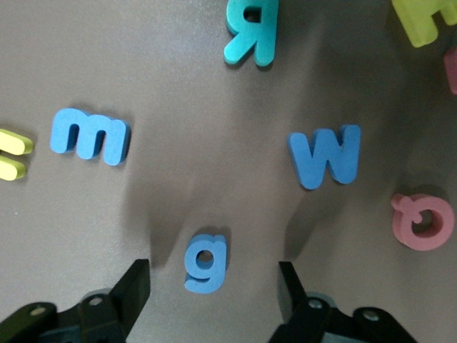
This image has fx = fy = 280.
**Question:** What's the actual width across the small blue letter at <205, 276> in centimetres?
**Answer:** 2.4

